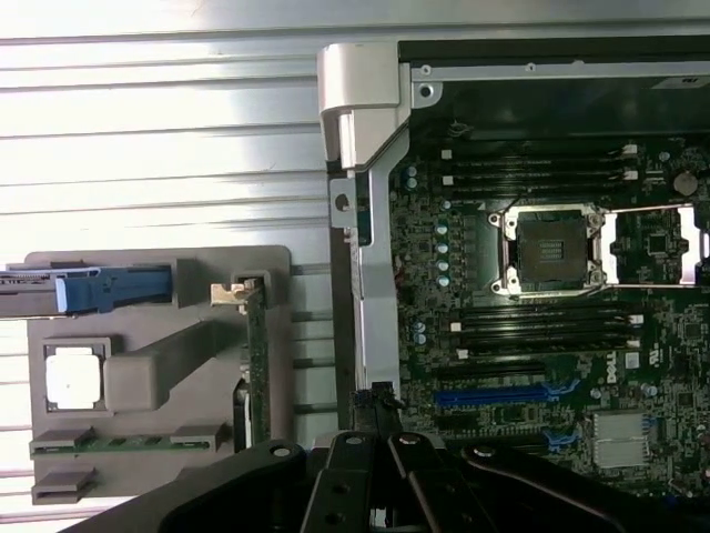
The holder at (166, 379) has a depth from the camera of 9.4 inches.
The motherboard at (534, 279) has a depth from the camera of 14.0 inches.
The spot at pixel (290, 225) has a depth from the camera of 14.6 inches.
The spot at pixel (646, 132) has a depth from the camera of 13.8 inches.
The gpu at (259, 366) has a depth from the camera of 12.1 inches.
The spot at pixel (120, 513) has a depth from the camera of 3.0 inches.
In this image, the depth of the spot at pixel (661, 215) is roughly 14.1 inches.
